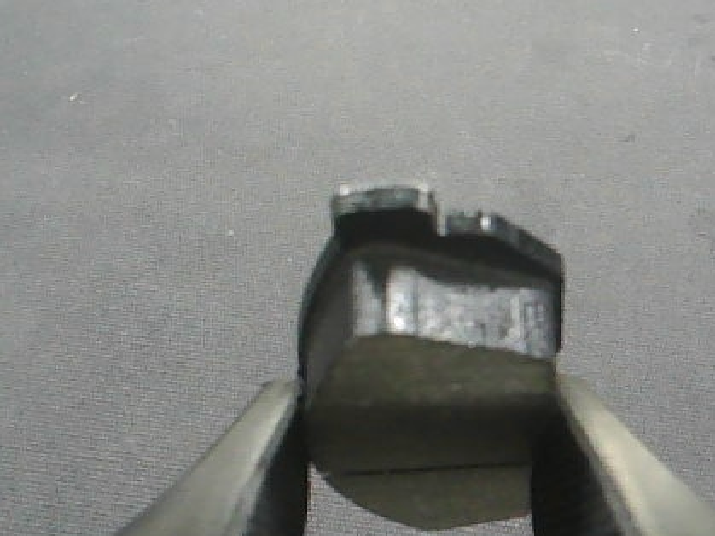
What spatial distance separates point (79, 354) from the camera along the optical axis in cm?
43.3

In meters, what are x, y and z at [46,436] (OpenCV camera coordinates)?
(-0.141, 0.077, 0.404)

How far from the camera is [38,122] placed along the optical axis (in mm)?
559

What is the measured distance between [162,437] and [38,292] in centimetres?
12.1

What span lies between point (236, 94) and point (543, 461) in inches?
19.11

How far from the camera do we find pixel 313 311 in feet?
0.38

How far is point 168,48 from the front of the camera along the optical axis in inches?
23.81

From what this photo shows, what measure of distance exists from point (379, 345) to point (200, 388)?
325 millimetres

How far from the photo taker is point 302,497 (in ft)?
0.39

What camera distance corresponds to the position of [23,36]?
627 mm

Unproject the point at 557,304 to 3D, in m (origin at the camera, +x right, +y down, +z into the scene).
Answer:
(0.027, 0.005, 0.111)

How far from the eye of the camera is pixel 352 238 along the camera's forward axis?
0.342ft

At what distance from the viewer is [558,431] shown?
0.339 ft

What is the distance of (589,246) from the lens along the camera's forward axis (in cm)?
45.2

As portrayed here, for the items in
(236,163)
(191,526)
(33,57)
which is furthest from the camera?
(33,57)

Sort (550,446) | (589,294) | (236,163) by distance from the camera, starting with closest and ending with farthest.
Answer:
(550,446) < (589,294) < (236,163)

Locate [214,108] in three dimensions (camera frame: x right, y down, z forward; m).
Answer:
(-0.093, -0.105, 0.556)

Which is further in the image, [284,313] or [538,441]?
[284,313]

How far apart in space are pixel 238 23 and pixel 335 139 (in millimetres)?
155

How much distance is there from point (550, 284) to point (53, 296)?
396 mm

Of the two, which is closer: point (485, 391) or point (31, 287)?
point (485, 391)

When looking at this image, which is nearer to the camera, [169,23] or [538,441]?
[538,441]

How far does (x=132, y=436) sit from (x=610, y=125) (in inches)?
13.02
